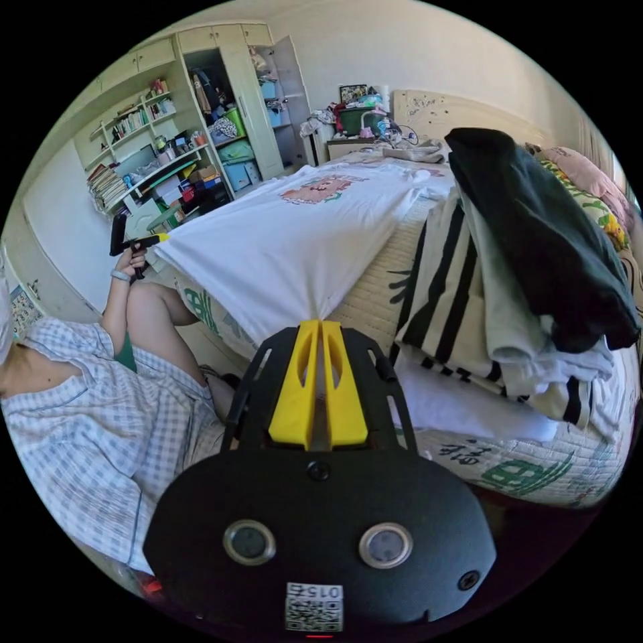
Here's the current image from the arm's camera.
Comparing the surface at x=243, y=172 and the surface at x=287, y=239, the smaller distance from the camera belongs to the surface at x=287, y=239.
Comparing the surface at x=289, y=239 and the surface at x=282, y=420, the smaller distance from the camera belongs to the surface at x=282, y=420.
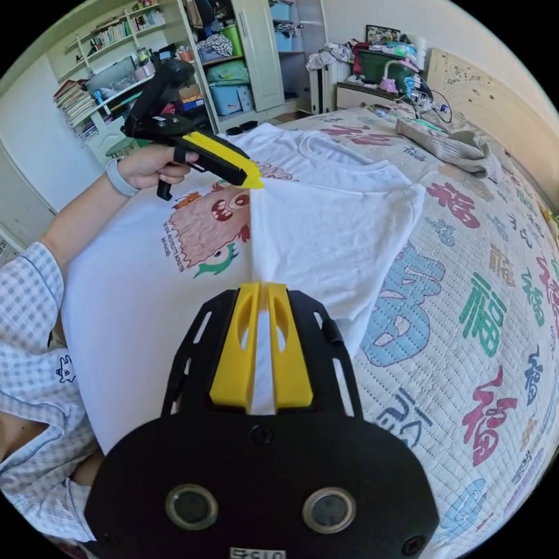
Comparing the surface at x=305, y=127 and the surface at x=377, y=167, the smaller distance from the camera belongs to the surface at x=377, y=167.
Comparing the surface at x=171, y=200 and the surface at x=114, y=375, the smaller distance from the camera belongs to the surface at x=114, y=375.
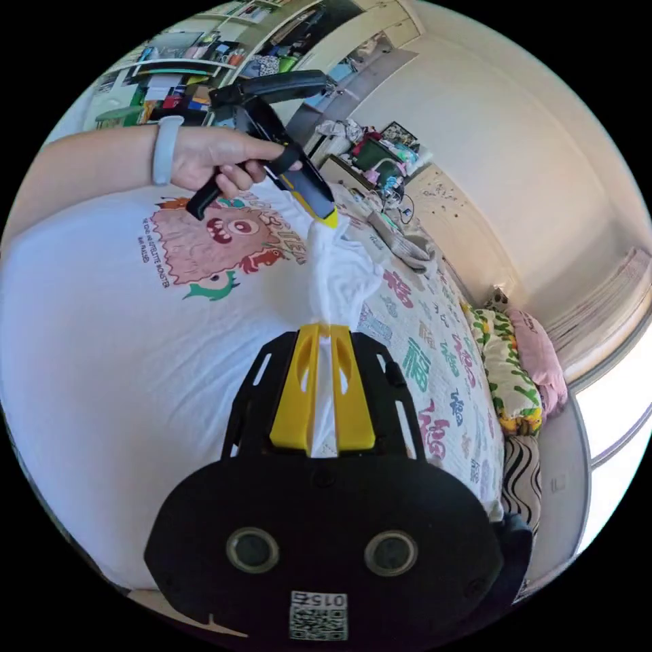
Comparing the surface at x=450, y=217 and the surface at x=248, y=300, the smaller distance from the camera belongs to the surface at x=248, y=300.
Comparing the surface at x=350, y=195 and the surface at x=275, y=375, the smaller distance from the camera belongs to the surface at x=275, y=375.
